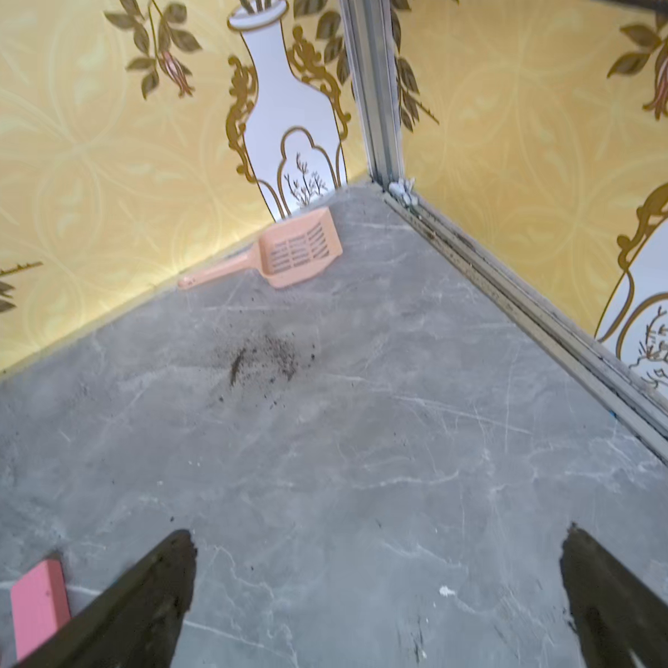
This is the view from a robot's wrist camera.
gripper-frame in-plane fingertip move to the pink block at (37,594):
Left: 261 millimeters and down: 209 millimeters.
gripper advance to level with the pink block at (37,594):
112 millimeters.
